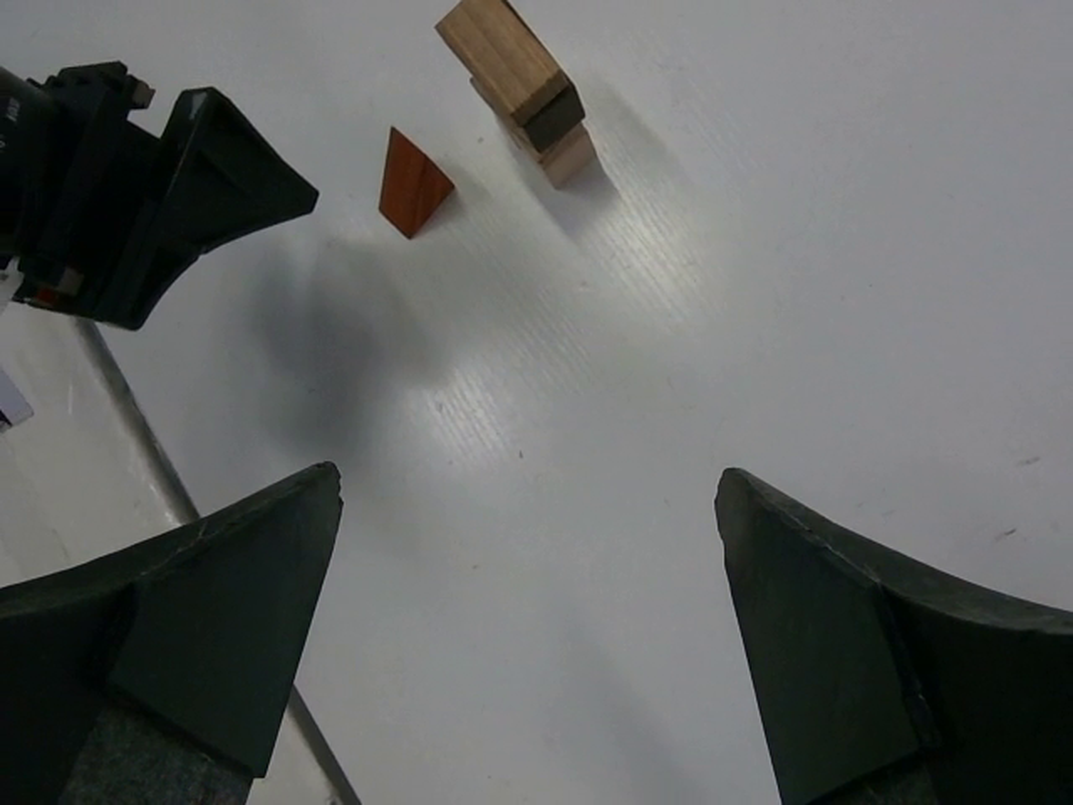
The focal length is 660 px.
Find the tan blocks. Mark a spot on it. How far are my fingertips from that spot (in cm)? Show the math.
Where the fingertips would meet: at (526, 481), depth ≈ 14.9 cm
Tan blocks: at (510, 67), depth ≈ 28.6 cm
Ahead = object depth − fingertip depth = 28.6 − 14.9 = 13.7 cm
Right of the fingertips ≈ -1.2 cm
Down from the fingertips ≈ -16.3 cm
Distance = √(ahead² + right² + down²) = √(13.7² + (-1.2)² + (-16.3)²) = 21.3 cm
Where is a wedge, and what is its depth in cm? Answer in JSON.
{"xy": [413, 181], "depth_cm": 36.1}
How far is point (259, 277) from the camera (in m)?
0.41
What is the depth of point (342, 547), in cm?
39.0
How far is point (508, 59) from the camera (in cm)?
28.7
